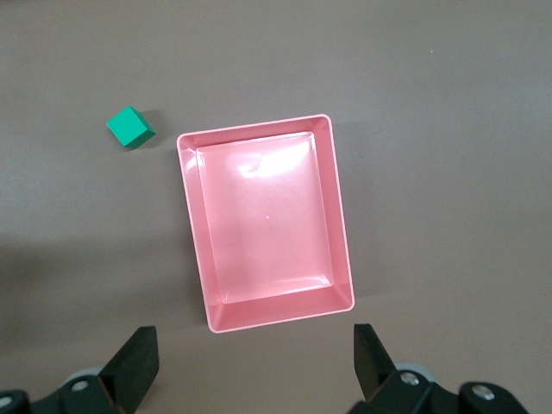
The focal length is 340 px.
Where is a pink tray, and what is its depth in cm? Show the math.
Position in the image: (337, 215)
Edge pixels: (252, 124), (280, 322)
Size in the image = √((280 − 252)² + (322 − 124)²) = 200 px
Actual size ≈ 32.4 cm
Distance from the camera = focal length × actual size ÷ size in the image = 340 × 32.4 ÷ 200 = 55.1 cm
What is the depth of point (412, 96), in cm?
62.5
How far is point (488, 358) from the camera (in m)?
0.68
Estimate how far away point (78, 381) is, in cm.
10.7
